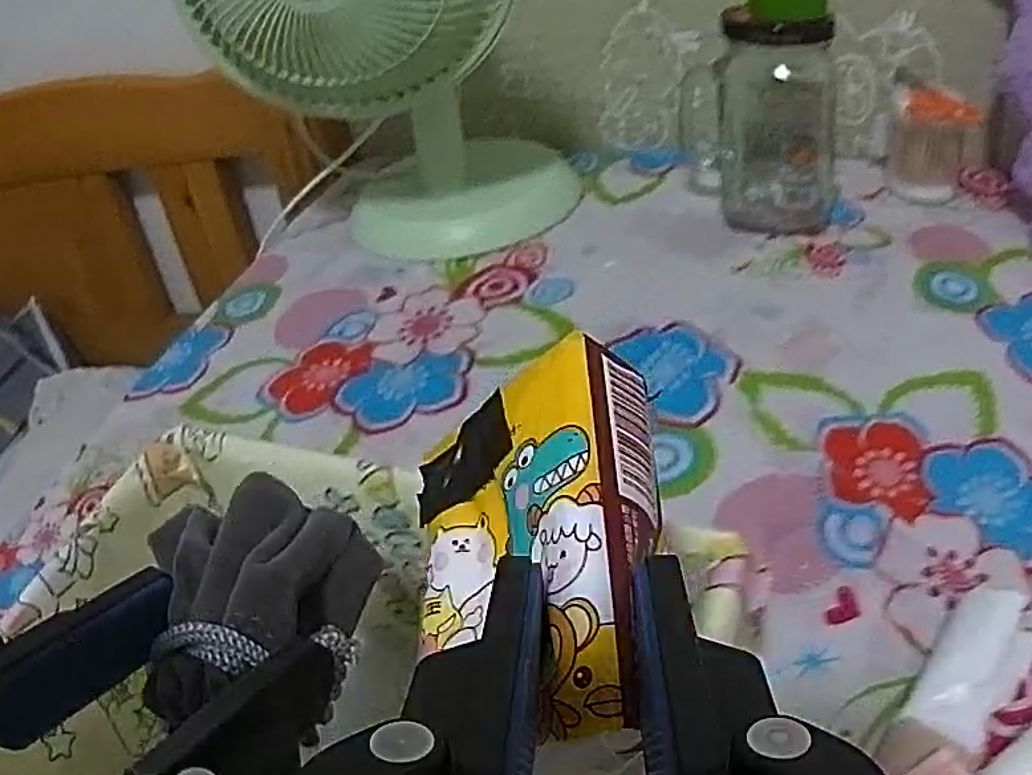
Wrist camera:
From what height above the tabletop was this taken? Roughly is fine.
256 mm
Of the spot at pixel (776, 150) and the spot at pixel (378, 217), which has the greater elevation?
The spot at pixel (776, 150)
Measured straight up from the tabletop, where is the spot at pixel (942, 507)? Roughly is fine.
0 mm
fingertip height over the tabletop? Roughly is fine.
149 mm
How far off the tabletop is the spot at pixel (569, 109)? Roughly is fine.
36 mm
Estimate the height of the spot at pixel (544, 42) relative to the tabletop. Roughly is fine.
94 mm
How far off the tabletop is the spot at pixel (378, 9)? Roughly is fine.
180 mm
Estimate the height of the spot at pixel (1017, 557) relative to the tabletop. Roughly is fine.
0 mm
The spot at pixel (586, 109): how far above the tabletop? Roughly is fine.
35 mm
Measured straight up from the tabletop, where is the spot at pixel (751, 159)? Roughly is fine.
55 mm
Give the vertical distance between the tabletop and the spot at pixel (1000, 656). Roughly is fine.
17 mm
